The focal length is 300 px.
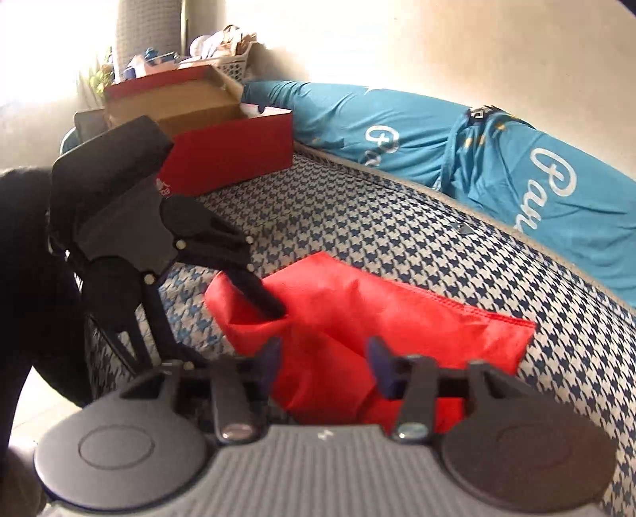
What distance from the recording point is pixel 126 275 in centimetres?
15.7

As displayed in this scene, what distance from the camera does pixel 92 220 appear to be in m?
0.135

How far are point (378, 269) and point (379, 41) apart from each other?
0.535 meters

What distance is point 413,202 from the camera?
1.453 feet

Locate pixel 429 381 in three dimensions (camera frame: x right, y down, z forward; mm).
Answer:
(30, 31, 79)

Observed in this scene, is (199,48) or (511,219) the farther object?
(199,48)

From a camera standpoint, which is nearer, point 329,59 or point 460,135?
point 460,135

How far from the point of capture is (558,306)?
26.4cm

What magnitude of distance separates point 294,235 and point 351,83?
0.478 meters

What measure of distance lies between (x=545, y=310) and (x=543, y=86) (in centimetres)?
36.8

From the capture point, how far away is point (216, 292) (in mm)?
232

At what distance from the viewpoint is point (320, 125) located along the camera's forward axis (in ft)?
1.957

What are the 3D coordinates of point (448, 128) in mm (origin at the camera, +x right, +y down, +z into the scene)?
(201, -245, 410)

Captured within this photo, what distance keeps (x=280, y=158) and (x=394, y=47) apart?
351mm

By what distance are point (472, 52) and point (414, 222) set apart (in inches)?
14.07

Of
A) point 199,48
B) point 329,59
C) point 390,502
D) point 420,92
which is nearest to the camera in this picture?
point 390,502

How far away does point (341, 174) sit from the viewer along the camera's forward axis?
0.534 m

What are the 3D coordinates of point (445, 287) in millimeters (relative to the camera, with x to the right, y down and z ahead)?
(127, 10, 297)

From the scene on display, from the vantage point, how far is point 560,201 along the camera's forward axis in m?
0.310

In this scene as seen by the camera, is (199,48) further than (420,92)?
Yes

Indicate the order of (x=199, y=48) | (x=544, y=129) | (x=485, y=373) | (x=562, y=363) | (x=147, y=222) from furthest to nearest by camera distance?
(x=199, y=48)
(x=544, y=129)
(x=562, y=363)
(x=147, y=222)
(x=485, y=373)

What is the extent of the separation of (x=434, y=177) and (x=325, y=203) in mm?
189

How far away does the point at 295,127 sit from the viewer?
2.139 ft
